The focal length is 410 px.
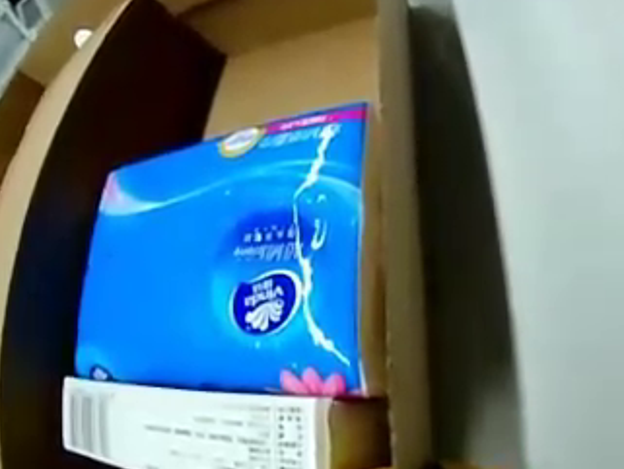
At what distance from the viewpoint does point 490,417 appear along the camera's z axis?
130 mm

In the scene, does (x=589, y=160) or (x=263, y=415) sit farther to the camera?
(x=589, y=160)

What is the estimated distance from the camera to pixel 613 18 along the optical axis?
17.9cm

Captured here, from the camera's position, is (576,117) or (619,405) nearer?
(619,405)

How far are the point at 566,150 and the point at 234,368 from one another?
0.539 ft

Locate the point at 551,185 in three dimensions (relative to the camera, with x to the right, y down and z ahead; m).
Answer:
(0.101, -0.024, 0.156)

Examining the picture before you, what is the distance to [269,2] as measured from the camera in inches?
9.26

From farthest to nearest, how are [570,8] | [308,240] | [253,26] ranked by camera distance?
[253,26] → [570,8] → [308,240]

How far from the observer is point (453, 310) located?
153mm

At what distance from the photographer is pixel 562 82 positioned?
174mm

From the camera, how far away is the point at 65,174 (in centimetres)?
16.8

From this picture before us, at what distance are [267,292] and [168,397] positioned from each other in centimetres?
4.5

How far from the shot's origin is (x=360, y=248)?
0.114 metres

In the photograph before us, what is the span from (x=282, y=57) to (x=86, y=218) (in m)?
0.157

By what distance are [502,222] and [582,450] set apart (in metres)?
0.099

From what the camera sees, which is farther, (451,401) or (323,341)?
(451,401)

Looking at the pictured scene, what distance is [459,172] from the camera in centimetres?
17.6

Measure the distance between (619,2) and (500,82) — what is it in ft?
0.403

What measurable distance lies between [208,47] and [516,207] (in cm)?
23.2

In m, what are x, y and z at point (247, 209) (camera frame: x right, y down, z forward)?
(-0.021, -0.008, 0.132)

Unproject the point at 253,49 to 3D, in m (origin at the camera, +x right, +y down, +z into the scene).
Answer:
(-0.047, -0.131, 0.273)

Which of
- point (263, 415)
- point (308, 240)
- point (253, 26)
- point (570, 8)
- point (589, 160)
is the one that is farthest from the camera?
point (253, 26)

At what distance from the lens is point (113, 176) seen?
0.596ft
